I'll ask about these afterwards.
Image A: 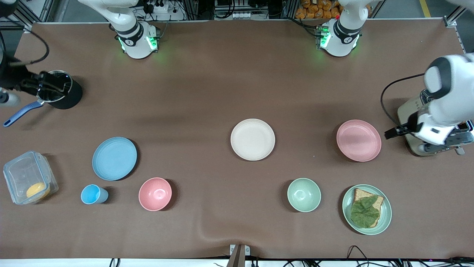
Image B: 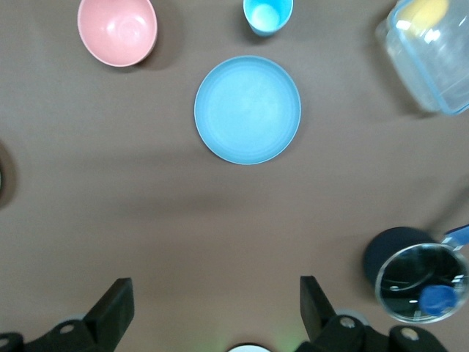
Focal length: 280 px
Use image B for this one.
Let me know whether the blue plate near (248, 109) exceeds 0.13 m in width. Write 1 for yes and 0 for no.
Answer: 1
